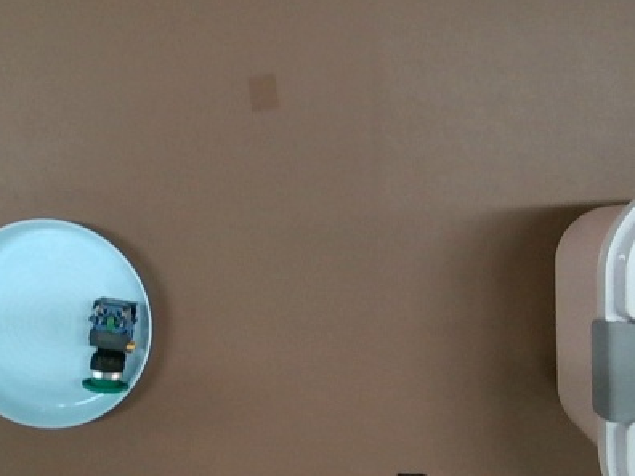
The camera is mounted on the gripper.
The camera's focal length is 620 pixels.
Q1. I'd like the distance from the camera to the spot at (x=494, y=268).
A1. 549 millimeters

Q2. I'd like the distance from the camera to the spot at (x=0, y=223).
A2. 524 millimeters

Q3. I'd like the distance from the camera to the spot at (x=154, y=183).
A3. 529 millimeters

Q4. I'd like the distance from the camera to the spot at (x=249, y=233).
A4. 536 millimeters

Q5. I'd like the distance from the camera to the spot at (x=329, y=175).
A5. 537 millimeters

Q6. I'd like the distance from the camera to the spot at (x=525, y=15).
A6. 538 millimeters

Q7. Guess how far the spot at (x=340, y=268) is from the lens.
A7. 542 millimeters

